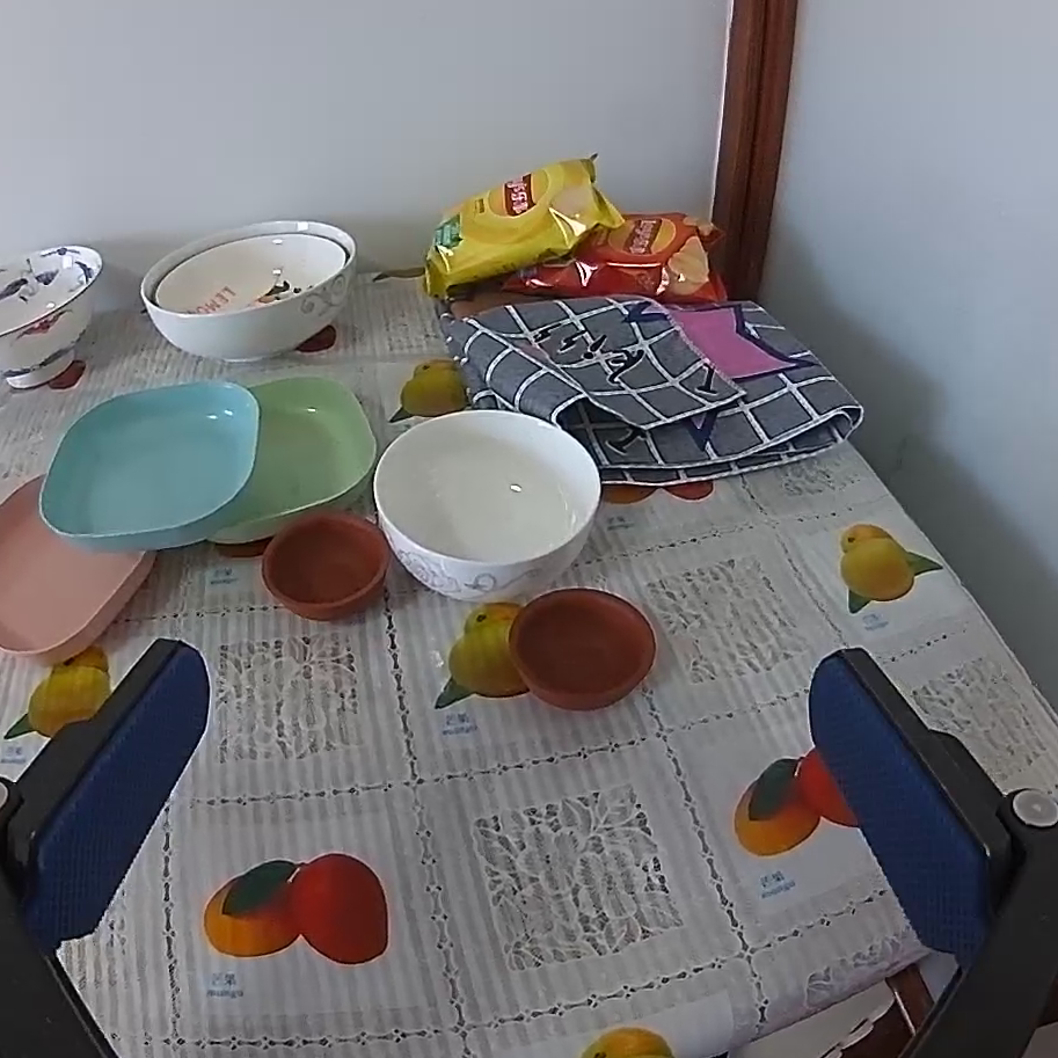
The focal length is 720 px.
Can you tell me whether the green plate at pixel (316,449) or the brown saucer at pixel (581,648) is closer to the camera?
brown saucer
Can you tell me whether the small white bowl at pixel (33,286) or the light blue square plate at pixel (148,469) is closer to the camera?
light blue square plate
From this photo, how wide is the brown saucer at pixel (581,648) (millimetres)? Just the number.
71
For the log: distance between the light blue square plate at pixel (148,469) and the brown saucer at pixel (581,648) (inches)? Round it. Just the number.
11
